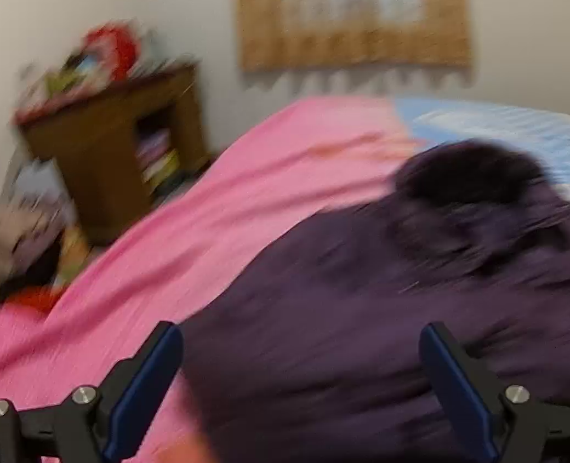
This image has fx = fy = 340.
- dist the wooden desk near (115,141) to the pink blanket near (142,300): 1292 mm
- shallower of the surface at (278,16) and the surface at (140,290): the surface at (140,290)
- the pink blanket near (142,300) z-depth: 318 mm
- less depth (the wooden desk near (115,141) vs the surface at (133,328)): the surface at (133,328)
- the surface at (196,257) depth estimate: 373 mm
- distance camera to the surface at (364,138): 725 mm
